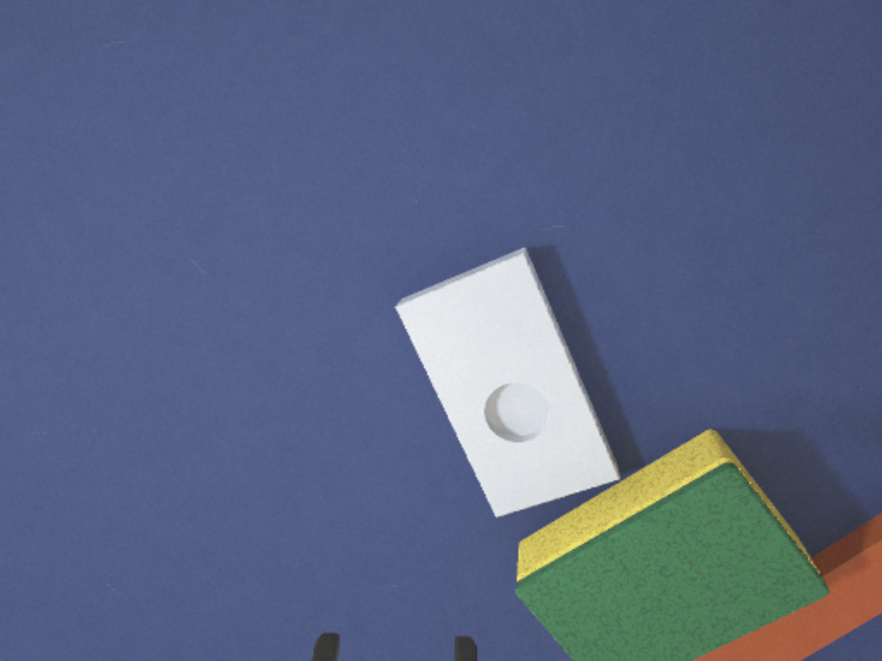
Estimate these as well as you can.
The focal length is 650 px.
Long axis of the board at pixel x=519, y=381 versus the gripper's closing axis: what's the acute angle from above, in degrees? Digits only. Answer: 65
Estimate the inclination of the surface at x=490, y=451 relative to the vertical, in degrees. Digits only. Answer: 90
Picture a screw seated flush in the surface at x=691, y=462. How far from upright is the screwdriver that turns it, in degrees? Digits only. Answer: 90
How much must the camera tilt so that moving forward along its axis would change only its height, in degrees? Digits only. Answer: 19
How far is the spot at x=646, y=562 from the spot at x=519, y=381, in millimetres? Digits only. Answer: 73
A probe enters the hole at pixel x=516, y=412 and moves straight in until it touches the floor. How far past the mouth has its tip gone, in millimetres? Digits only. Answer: 5
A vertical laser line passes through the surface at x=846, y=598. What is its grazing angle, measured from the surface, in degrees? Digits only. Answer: 90
